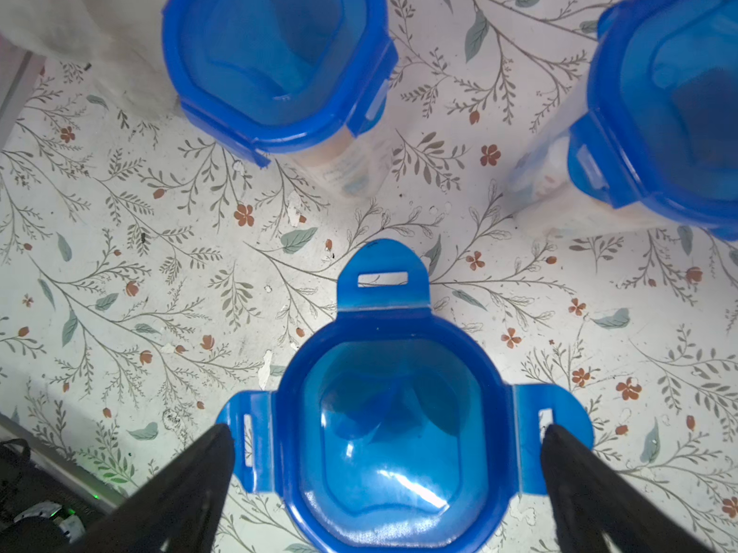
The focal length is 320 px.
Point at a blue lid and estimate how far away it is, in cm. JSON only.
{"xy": [271, 75], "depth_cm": 12.2}
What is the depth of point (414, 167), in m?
0.26
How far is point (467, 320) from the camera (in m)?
0.25
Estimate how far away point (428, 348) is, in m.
0.11
